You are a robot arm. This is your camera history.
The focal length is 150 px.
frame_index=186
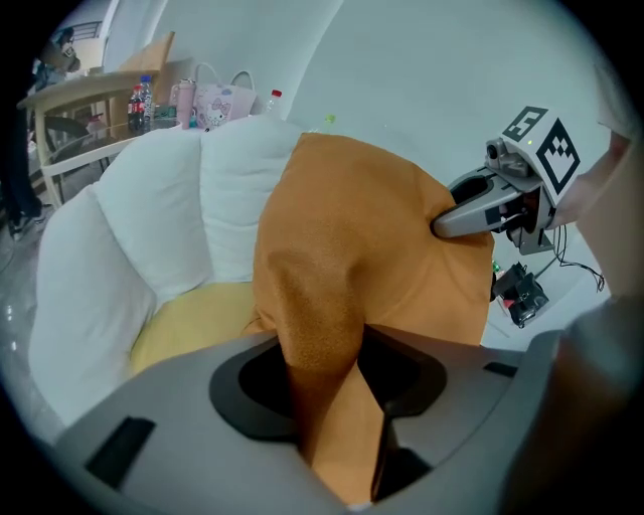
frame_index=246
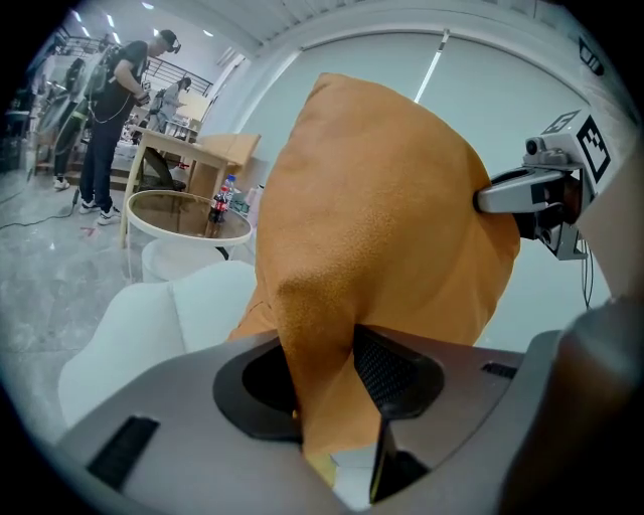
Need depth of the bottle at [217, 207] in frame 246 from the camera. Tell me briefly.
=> The bottle at [217, 207] in frame 246 sits about 533 millimeters away.
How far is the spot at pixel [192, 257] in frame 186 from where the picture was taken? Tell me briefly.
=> Around 252 millimeters.
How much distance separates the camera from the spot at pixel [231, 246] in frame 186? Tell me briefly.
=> Estimated at 286 millimeters.
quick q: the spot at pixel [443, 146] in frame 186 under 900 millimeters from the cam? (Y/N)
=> Y
